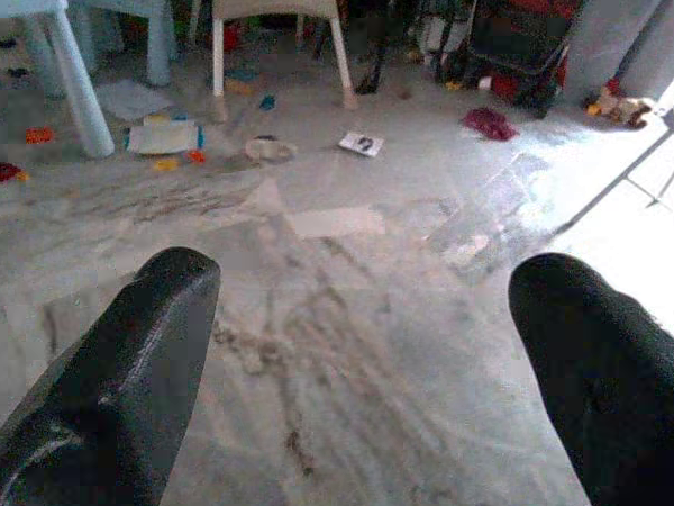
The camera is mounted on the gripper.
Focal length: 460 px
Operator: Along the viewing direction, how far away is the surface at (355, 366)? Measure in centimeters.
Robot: 96.5 centimeters
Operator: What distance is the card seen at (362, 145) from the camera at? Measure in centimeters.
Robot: 159.1 centimeters
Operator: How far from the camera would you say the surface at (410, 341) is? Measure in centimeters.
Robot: 102.9 centimeters
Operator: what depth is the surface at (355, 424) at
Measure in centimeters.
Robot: 87.7 centimeters
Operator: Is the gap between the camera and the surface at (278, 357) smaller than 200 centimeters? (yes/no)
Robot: yes
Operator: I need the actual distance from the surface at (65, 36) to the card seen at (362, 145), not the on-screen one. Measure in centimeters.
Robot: 90.5 centimeters
